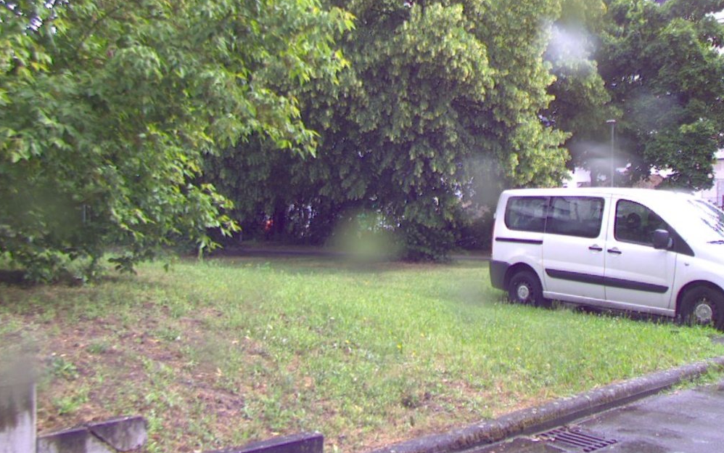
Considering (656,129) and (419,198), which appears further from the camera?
(656,129)

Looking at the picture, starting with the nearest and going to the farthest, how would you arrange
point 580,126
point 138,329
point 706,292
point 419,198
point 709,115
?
1. point 138,329
2. point 706,292
3. point 419,198
4. point 709,115
5. point 580,126

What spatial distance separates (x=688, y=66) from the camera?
23.9m

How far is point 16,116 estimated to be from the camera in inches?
257

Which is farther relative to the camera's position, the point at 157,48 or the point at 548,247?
the point at 548,247

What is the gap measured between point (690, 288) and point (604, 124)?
55.6 feet

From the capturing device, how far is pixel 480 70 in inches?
661

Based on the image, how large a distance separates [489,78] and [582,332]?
10147 mm

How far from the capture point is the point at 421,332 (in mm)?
7365

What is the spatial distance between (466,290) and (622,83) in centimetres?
1785

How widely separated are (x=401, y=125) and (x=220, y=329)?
12.4 metres

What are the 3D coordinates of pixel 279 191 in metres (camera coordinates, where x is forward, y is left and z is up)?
(22.65, 2.56, 1.07)

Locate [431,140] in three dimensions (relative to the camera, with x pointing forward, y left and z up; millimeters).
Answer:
(18104, -1750, 2094)

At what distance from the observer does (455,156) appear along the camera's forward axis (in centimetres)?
1855

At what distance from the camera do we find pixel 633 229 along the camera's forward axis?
34.6 feet

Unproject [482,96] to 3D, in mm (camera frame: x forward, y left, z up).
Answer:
(18144, -3077, 3177)

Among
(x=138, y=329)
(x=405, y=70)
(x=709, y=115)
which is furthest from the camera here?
(x=709, y=115)

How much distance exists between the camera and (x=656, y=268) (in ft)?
31.1

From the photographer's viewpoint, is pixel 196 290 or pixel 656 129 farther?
pixel 656 129

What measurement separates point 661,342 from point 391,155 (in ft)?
37.9

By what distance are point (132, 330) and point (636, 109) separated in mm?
24416

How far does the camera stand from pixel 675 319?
8640 millimetres

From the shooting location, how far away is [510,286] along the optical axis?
11.8 m
